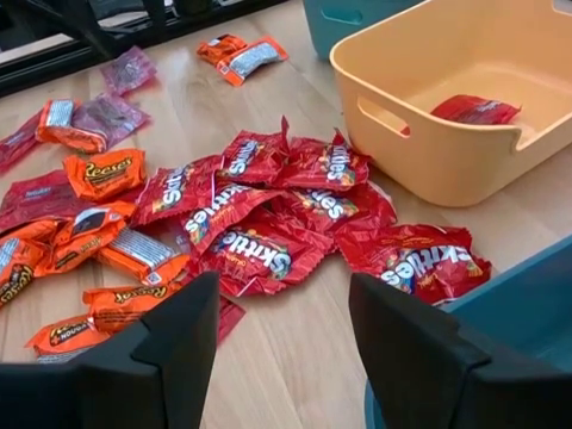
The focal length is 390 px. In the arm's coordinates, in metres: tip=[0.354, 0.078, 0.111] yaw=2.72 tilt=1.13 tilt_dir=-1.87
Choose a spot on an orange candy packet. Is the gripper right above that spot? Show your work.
Orange candy packet: at (106, 174)
Going straight down, the gripper lands at: (330, 412)
Error right in the picture ≈ -0.165 m
Error up in the picture ≈ 0.196 m
Picture right, in the arm's axes = (cos(yaw), sin(yaw)) = (cos(2.72), sin(2.72)) = (-0.912, 0.409)
Picture up, in the arm's axes = (-sin(yaw), cos(yaw)) = (-0.409, -0.912)
Move = error right × picture right + error up × picture up = -0.165 × (-0.912, 0.409) + 0.196 × (-0.409, -0.912) = (0.070, -0.246) m
New position = tip + move = (0.354, 0.078) + (0.070, -0.246) = (0.424, -0.168) m
Distance to move = √(0.070² + (-0.246)²) = 0.256 m
Lined up (within 0.02 m)? 0.256 ≥ 0.02, so no
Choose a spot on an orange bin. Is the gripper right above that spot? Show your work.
Orange bin: at (522, 54)
Going straight down, the gripper lands at: (330, 412)
Error right in the picture ≈ 0.206 m
Error up in the picture ≈ 0.274 m
Picture right, in the arm's axes = (cos(yaw), sin(yaw)) = (cos(2.72), sin(2.72)) = (-0.912, 0.409)
Picture up, in the arm's axes = (-sin(yaw), cos(yaw)) = (-0.409, -0.912)
Move = error right × picture right + error up × picture up = 0.206 × (-0.912, 0.409) + 0.274 × (-0.409, -0.912) = (-0.300, -0.166) m
New position = tip + move = (0.354, 0.078) + (-0.300, -0.166) = (0.054, -0.088) m
Distance to move = √((-0.300)² + (-0.166)²) = 0.343 m
Lined up (within 0.02 m)? 0.343 ≥ 0.02, so no
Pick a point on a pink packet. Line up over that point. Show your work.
Pink packet: at (7, 150)
Going straight down, the gripper lands at: (330, 412)
Error right in the picture ≈ -0.310 m
Error up in the picture ≈ 0.278 m
Picture right, in the arm's axes = (cos(yaw), sin(yaw)) = (cos(2.72), sin(2.72)) = (-0.912, 0.409)
Picture up, in the arm's axes = (-sin(yaw), cos(yaw)) = (-0.409, -0.912)
Move = error right × picture right + error up × picture up = -0.310 × (-0.912, 0.409) + 0.278 × (-0.409, -0.912) = (0.169, -0.380) m
New position = tip + move = (0.354, 0.078) + (0.169, -0.380) = (0.523, -0.302) m
Distance to move = √(0.169² + (-0.380)²) = 0.416 m
Lined up already (within 0.02 m)? 0.416 ≥ 0.02, so no
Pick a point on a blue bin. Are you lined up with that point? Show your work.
Blue bin: at (344, 22)
Going straight down, the gripper lands at: (330, 412)
Error right in the picture ≈ 0.064 m
Error up in the picture ≈ 0.324 m
Picture right, in the arm's axes = (cos(yaw), sin(yaw)) = (cos(2.72), sin(2.72)) = (-0.912, 0.409)
Picture up, in the arm's axes = (-sin(yaw), cos(yaw)) = (-0.409, -0.912)
Move = error right × picture right + error up × picture up = 0.064 × (-0.912, 0.409) + 0.324 × (-0.409, -0.912) = (-0.191, -0.269) m
New position = tip + move = (0.354, 0.078) + (-0.191, -0.269) = (0.163, -0.191) m
Distance to move = √((-0.191)² + (-0.269)²) = 0.330 m
Lined up (within 0.02 m)? 0.330 ≥ 0.02, so no
